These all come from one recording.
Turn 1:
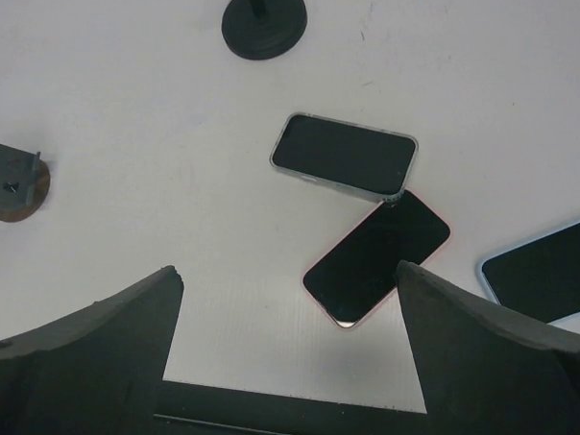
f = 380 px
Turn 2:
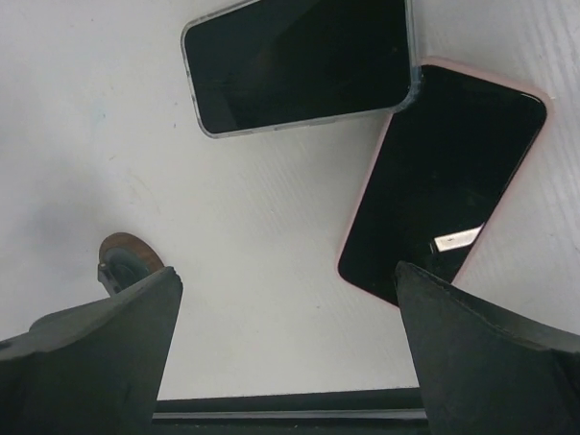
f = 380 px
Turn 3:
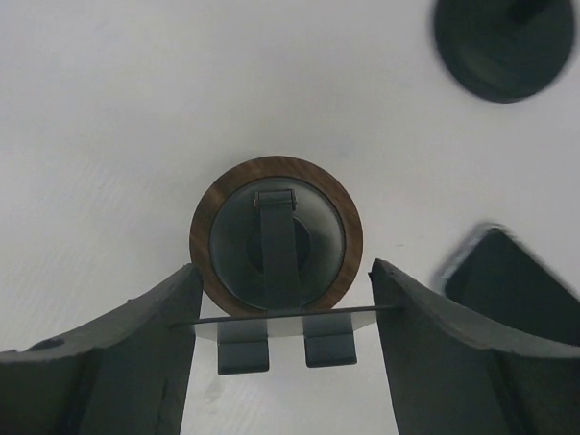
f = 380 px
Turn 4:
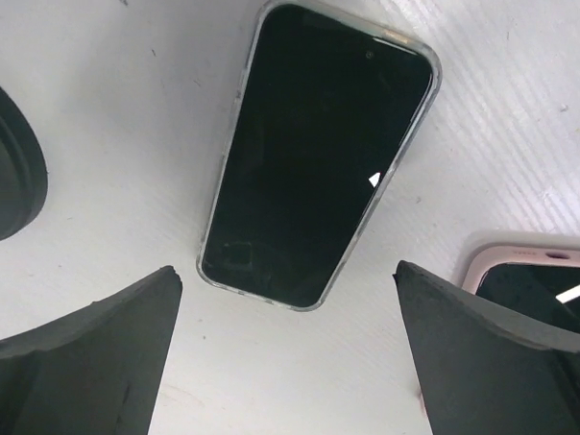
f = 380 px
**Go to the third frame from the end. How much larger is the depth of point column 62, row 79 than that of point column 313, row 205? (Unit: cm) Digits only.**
6.5

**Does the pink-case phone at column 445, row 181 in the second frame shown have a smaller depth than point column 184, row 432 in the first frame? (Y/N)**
Y

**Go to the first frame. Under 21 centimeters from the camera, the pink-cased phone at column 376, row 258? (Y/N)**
N

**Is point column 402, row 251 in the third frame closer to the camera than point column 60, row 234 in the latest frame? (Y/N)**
N

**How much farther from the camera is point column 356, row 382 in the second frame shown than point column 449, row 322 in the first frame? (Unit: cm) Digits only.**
20.3

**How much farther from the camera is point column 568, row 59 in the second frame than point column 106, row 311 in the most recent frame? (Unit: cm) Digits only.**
7.2

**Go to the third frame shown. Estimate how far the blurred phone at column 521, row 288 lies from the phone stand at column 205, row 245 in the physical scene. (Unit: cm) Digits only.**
22.6

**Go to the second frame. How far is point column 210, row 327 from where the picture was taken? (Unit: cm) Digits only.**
36.0

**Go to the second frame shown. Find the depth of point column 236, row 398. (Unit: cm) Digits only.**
39.0

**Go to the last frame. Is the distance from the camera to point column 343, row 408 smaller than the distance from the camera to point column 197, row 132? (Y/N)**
N

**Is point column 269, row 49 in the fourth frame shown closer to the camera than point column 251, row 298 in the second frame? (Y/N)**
Y

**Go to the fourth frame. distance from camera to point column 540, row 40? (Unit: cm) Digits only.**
14.2

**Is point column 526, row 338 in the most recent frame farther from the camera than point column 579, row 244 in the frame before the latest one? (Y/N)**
N

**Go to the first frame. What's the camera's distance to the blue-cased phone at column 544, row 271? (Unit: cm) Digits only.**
32.9

